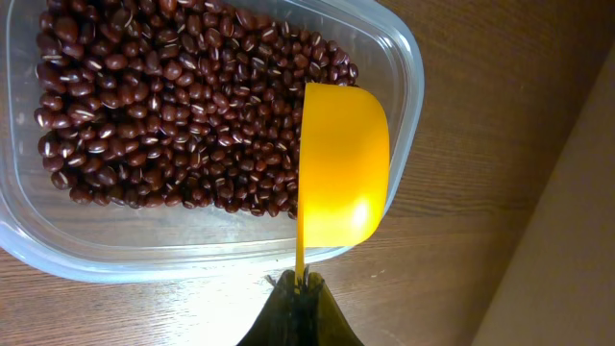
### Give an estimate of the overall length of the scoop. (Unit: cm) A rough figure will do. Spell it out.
six centimetres

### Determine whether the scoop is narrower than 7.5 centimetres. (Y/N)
Y

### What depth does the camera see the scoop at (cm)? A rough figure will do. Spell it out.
ten centimetres

